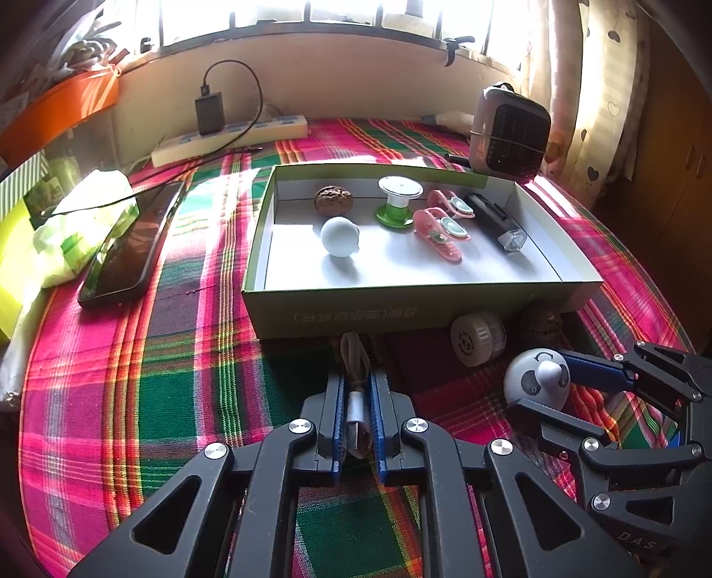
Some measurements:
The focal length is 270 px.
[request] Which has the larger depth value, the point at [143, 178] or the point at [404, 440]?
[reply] The point at [143, 178] is further.
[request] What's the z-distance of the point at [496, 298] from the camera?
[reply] Looks like 0.134 meters.
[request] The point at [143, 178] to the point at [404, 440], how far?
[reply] Just about 0.439 meters.
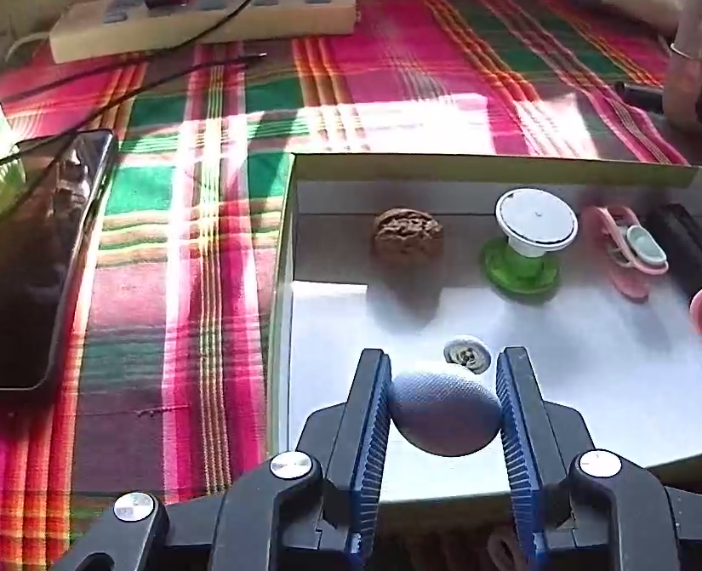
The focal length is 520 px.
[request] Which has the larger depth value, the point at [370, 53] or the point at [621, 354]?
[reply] The point at [370, 53] is further.
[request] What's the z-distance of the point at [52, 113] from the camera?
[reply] Looks like 0.304 meters.
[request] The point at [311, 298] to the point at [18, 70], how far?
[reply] Just about 0.355 meters.
